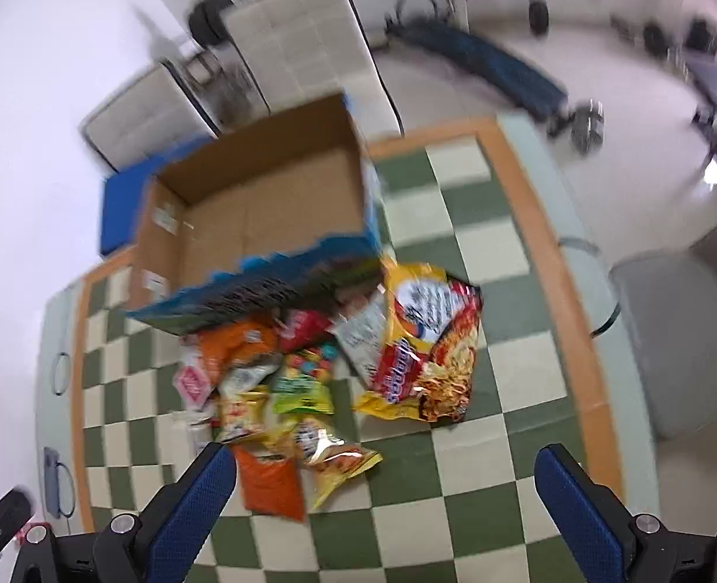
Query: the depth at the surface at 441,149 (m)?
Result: It's about 0.457m away.
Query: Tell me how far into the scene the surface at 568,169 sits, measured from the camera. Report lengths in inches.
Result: Looks like 45.2in.
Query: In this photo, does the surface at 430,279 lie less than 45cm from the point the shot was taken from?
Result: yes
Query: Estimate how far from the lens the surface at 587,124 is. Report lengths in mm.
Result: About 1133mm.
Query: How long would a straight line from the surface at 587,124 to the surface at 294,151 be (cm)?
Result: Looks like 130.5cm.
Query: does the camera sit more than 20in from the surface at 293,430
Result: no
